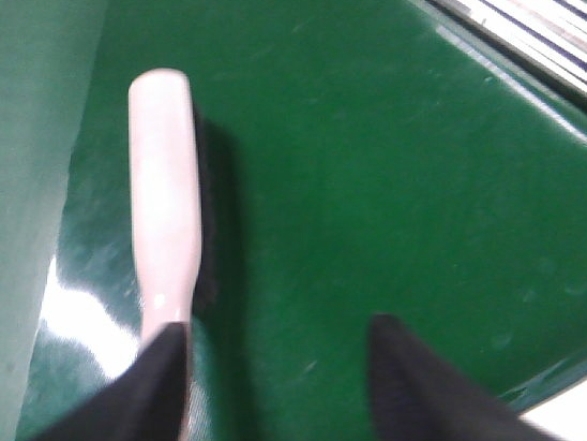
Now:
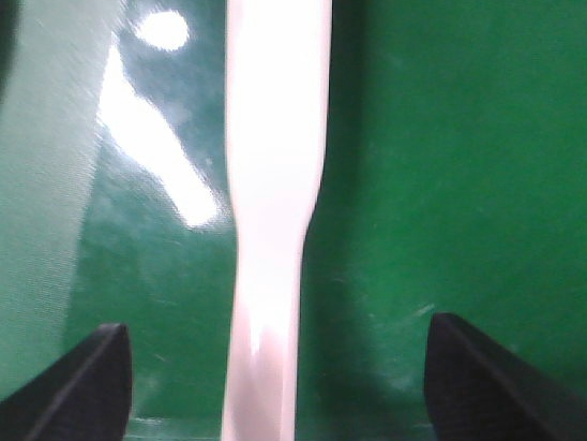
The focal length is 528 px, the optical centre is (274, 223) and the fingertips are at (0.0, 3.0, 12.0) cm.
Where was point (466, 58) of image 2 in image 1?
[304, 186]
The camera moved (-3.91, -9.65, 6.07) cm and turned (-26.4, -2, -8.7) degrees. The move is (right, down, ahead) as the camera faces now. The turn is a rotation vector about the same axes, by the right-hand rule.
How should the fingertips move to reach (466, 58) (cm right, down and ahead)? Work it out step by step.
Match in image 1: (304, 186)
Lens distortion: small
Corrected for the turn = (304, 186) rotated by (26.4, 2, 8.7) degrees = (356, -79)
Disparity in y = -79 - 58 = -137 px
Pixels from centre = -79 - 223 = -302 px
Depth = (focal length * move down - pixels from centre * move ahead) / disparity = (528 * (-9.65) - (-302) * 6.07) / (-137) = (-5095.2 - (-1833.14)) / (-137) = -3262.06 / (-137) = 23.8 cm
Right of the camera = (x - centre x) * depth / focal length = (466 - 274) * 23.8 / 528 = 8.7 cm
Down from the camera = (y - centre y) * depth / focal length = (58 - 223) * 23.8 / 528 = -7.4 cm
Offset = (right, down, depth) - fingertips = (8.7, -7.4, 23.8) - (0.0, 3.0, 12.0) = (8.7, -10.4, 11.8) cm
Would closing now pinch that exact spot? no
